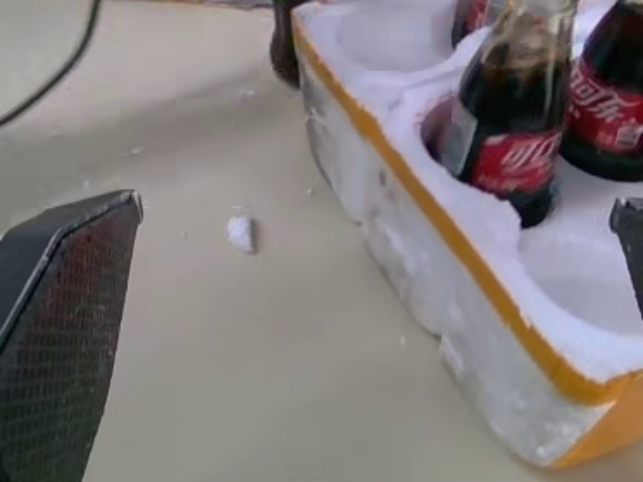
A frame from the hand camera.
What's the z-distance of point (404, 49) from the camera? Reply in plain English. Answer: Somewhere near 37.9 cm.
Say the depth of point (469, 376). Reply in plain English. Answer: Depth: 31.4 cm.
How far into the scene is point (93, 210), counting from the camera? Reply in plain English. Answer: It's 8.3 cm away.
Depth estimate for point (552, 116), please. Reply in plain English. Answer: Depth: 28.7 cm.
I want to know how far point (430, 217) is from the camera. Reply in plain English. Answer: 29.4 cm or so.
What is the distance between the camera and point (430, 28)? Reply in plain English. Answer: Point (430, 28) sits about 38.3 cm away.
